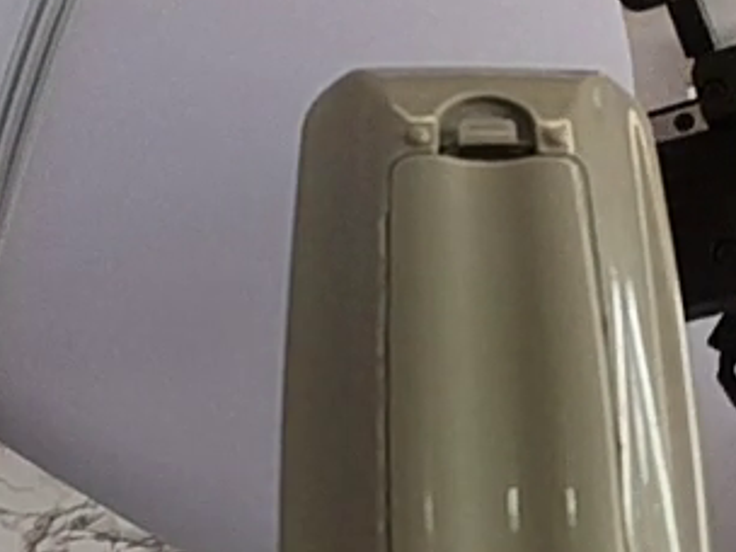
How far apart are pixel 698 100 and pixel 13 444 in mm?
835

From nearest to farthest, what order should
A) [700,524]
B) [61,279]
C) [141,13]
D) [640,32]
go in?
1. [700,524]
2. [640,32]
3. [141,13]
4. [61,279]

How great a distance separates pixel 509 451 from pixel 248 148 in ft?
2.218

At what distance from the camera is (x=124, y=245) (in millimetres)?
779

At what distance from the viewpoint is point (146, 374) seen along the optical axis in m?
0.786

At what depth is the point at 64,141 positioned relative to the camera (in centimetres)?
79.0

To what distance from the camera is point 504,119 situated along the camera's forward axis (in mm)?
99

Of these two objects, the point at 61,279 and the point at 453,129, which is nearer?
the point at 453,129

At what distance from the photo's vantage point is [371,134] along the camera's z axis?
99 mm

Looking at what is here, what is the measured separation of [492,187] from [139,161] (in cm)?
71.9

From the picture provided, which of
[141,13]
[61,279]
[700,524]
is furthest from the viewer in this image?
[61,279]

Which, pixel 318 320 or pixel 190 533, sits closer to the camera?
pixel 318 320

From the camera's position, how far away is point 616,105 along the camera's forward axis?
0.103m

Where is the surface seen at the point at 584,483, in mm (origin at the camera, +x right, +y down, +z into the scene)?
(22, 21, 78)

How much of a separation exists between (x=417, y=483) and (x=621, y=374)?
0.082ft

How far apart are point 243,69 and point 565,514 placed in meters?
0.696

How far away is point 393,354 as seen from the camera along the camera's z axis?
0.281 feet

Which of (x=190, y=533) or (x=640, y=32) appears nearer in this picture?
(x=640, y=32)

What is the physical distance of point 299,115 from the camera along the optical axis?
71.5cm

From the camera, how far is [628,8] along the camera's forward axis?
23.1 cm

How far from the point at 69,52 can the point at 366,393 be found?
2.608ft

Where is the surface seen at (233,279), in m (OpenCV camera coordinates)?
(-0.123, 0.002, 0.748)

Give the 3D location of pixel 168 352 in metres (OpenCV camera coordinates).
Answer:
(-0.193, 0.069, 0.777)
